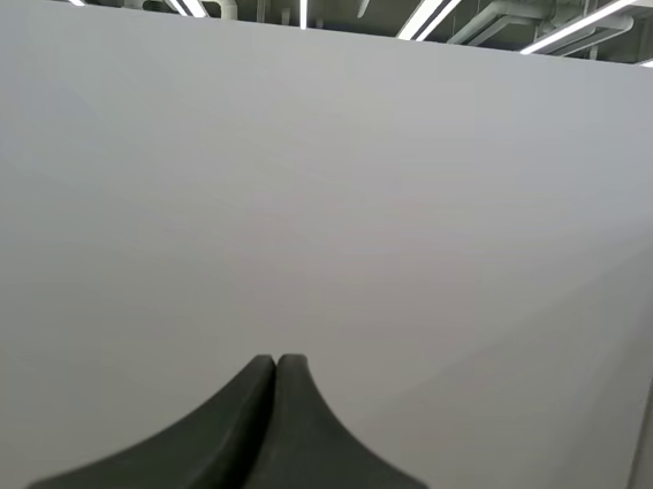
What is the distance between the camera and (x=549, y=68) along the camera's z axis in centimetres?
42.5

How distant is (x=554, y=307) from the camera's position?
0.476 m

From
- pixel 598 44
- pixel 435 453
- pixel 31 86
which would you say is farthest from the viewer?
pixel 598 44

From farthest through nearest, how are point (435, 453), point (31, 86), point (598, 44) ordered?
point (598, 44) > point (435, 453) > point (31, 86)

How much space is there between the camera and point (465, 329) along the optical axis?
0.474 metres

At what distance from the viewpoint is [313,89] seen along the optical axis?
417 mm

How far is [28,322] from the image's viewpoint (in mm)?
453

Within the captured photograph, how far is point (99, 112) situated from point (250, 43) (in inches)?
6.08

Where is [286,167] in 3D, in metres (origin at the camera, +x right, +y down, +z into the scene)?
(-0.038, -0.074, 0.429)

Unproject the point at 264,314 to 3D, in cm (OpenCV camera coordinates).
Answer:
(-6.4, 7.2, 45.9)

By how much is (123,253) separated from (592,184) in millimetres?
476

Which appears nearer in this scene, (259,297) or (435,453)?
(259,297)

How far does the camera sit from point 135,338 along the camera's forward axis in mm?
460

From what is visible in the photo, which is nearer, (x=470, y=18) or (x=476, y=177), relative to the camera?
(x=476, y=177)

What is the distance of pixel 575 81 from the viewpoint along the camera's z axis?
0.428 m

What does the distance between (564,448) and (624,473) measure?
0.299 feet

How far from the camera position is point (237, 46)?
0.410 metres

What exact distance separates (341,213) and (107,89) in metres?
0.246

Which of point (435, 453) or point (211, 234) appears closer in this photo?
point (211, 234)

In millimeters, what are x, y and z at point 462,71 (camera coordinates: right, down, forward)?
(128, -163, 421)

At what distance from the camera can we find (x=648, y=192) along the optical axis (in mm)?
455

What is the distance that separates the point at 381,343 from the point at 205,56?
0.331 metres

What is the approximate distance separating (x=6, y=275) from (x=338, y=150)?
0.352 meters
